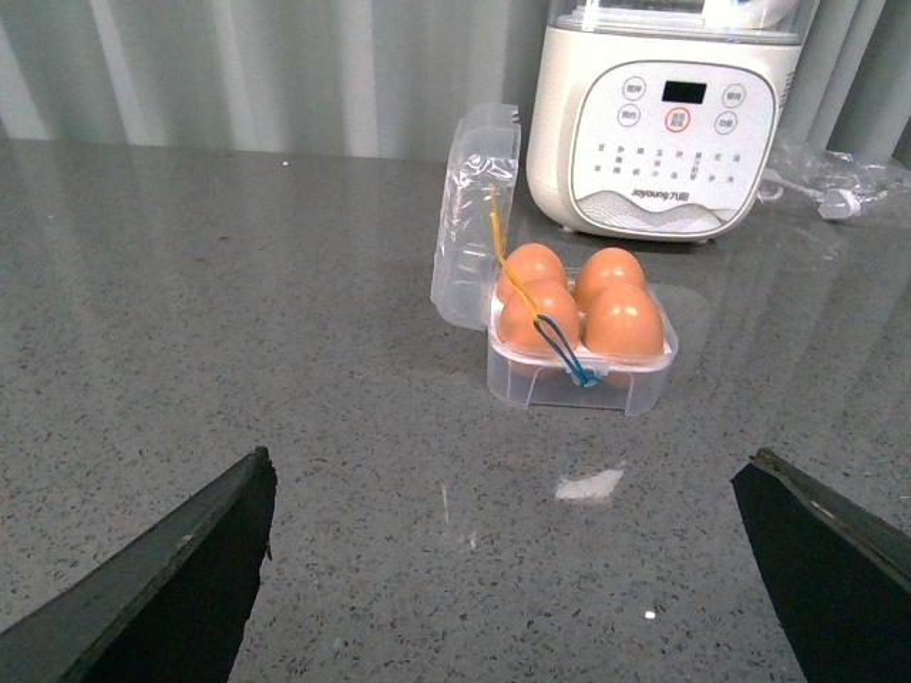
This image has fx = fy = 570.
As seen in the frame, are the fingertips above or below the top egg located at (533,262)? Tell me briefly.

In the frame, the fingertips are below the top egg located at (533,262).

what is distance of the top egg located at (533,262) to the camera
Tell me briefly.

It's about 32.2 cm away.

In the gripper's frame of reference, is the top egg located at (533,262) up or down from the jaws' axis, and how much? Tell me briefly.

Go 4.9 cm down.

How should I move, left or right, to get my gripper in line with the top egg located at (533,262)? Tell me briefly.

Right, no doubt.

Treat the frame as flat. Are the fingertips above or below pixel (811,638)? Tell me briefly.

In the frame, the fingertips are above pixel (811,638).

